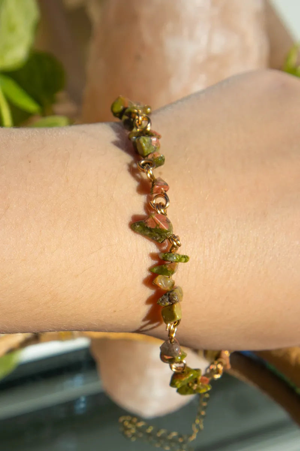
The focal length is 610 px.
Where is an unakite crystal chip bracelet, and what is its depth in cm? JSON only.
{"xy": [165, 282], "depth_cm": 15.2}
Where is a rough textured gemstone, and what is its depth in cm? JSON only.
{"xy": [154, 227], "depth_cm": 15.2}
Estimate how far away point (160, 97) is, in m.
0.21
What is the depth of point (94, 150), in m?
0.16
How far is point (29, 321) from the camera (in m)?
0.15
